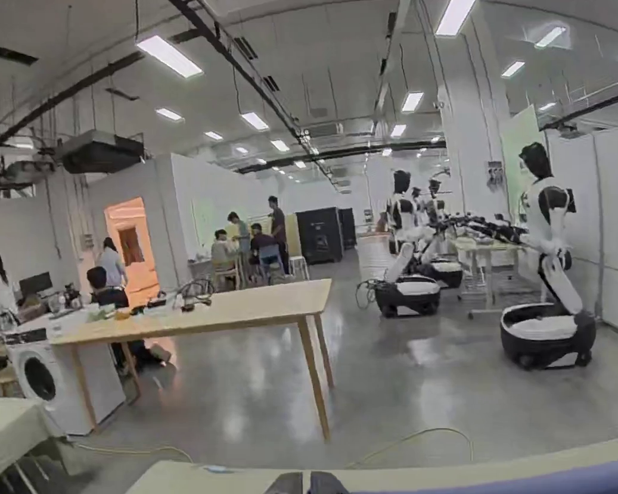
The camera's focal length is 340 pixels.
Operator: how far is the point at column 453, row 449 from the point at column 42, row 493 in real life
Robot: about 2.30m
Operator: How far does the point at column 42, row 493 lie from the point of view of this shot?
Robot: about 1.15m
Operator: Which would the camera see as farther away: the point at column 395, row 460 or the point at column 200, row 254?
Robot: the point at column 200, row 254
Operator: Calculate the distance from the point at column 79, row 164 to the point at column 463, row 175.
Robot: about 6.91m
